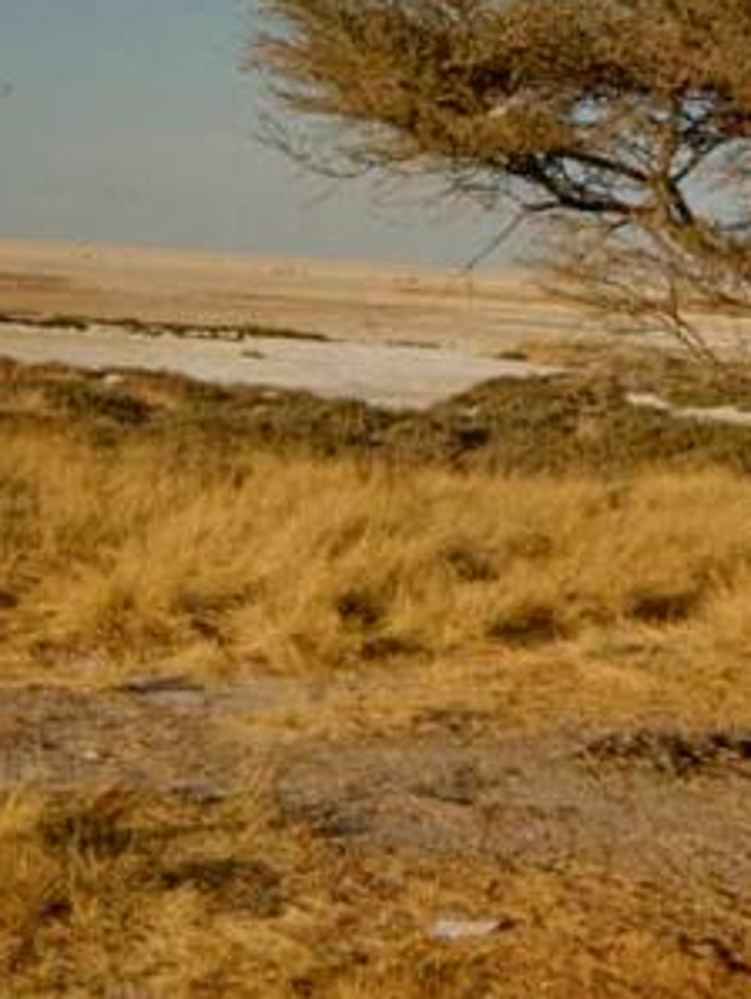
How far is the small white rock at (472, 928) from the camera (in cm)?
412.9
